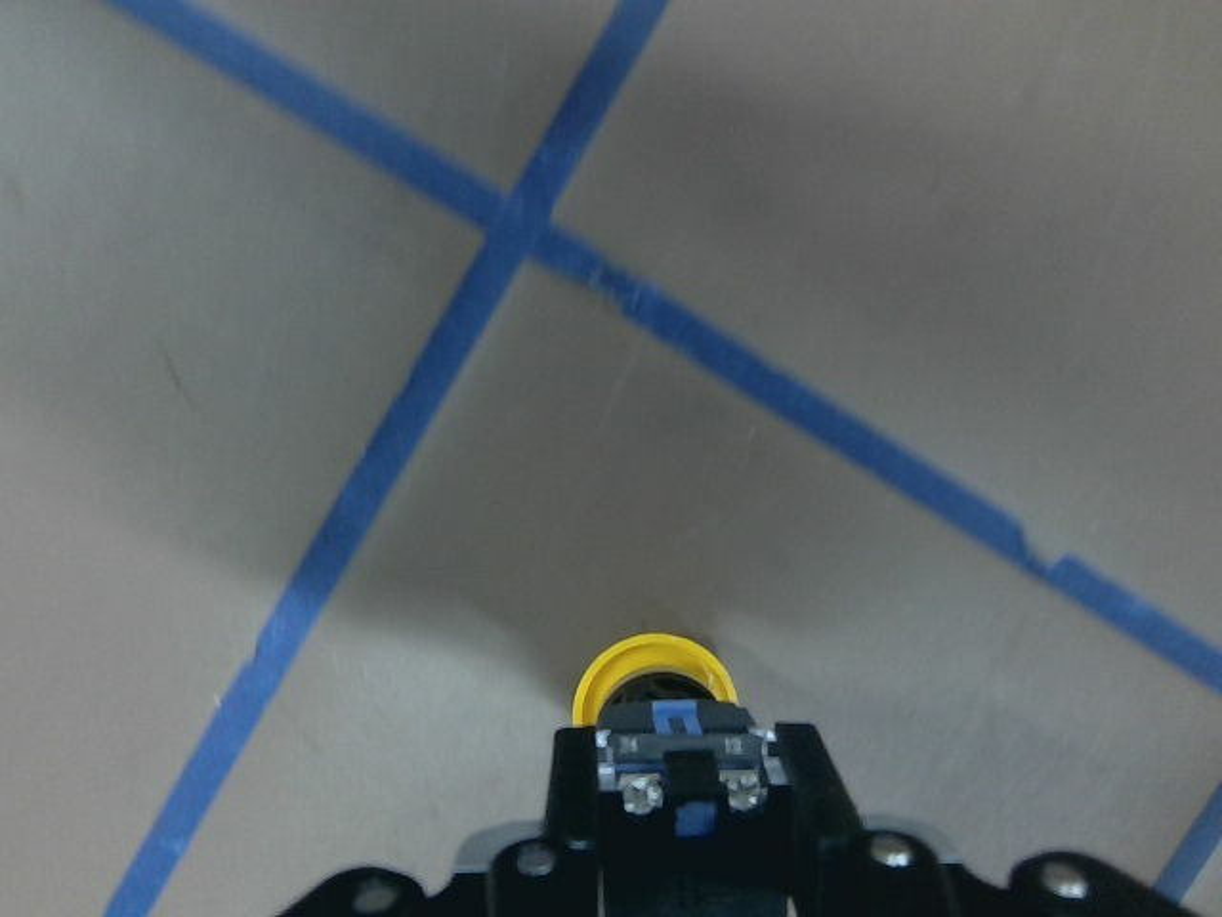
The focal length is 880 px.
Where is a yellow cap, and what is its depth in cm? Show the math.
Pixel: (646, 654)
Edge pixels: (579, 685), (720, 663)
Span in the image = sqrt((720 - 579)^2 + (685 - 663)^2) = 143 px
Real span ≈ 3.4 cm
Distance = focal length * real span / span in the image = 880 * 3.4 / 143 = 20.9 cm
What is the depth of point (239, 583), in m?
0.224
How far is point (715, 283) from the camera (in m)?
0.227
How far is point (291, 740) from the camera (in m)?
0.228
